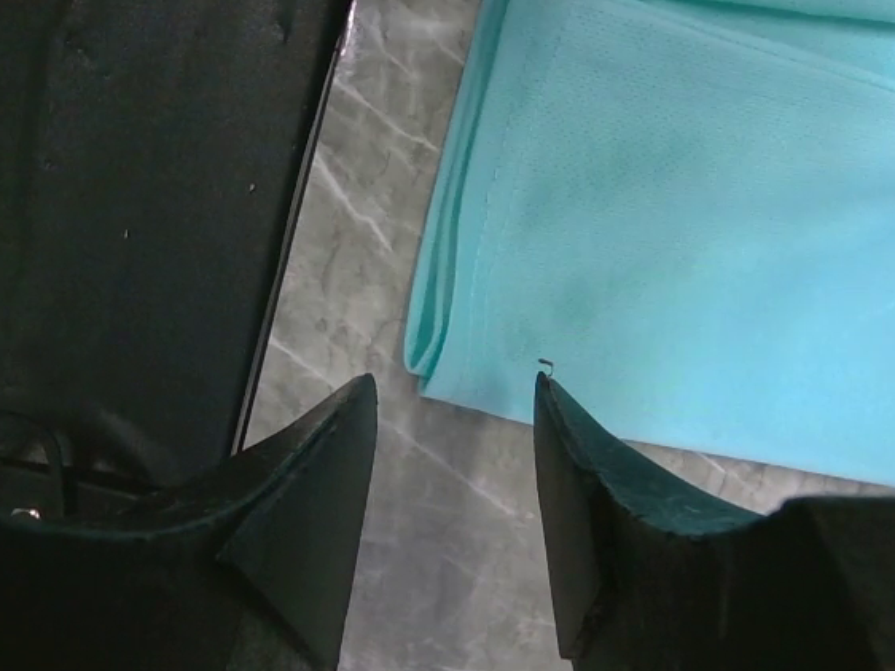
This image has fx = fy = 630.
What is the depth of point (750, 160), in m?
0.182
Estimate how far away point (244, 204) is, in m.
0.172
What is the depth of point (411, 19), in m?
0.168
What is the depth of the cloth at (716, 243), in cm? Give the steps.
Real span: about 12.9 cm
Endpoints: (681, 446), (758, 8)
Span in pixels = sqrt((758 - 681)^2 + (446 - 8)^2) = 445 px
Distance from the camera = focal length * real span / span in pixels = 630 * 12.9 / 445 = 18.3 cm
